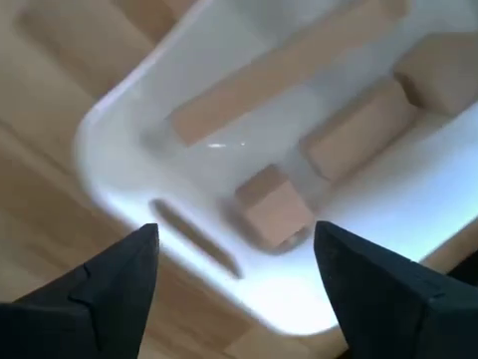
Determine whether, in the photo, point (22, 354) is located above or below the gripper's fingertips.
Point (22, 354) appears below the gripper's fingertips in the photo.

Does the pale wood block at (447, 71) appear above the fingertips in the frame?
Yes.

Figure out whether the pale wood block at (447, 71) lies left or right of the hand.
From what I can see, right.

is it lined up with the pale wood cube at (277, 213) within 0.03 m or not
No.

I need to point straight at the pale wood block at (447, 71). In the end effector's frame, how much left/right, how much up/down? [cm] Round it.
You'd move 11 cm right and 5 cm up.

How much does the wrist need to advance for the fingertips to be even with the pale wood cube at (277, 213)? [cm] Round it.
That'd be 10 cm.

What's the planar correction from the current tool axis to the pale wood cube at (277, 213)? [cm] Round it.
It's 4 cm right and 4 cm down in the gripper's frame.

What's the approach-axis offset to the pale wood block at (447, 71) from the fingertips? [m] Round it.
0.08 m along the approach axis.

